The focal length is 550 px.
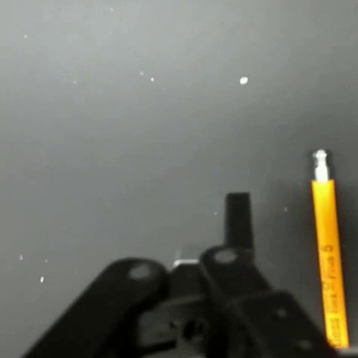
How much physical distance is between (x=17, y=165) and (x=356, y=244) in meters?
0.142

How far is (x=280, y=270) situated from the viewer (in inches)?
8.51

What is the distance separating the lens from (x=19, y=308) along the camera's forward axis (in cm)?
25.0

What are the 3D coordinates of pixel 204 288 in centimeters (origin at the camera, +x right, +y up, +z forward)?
(0.6, -2.4, 12.0)

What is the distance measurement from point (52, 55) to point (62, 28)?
1.2cm

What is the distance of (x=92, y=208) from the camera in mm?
234

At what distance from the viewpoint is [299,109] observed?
0.204 m

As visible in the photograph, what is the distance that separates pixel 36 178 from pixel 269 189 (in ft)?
0.321

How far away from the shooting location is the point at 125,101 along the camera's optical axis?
22.2cm

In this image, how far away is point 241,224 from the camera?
0.143 m

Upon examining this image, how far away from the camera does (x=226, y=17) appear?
206 mm

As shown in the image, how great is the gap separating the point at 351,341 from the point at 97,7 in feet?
0.539

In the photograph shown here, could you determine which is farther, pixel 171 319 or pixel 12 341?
pixel 12 341

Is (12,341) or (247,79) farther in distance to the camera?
(12,341)

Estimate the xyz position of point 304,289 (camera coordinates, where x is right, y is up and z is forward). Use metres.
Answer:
(0.049, -0.043, 0.215)

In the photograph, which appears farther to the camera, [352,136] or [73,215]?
[73,215]

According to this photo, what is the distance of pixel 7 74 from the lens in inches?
9.20
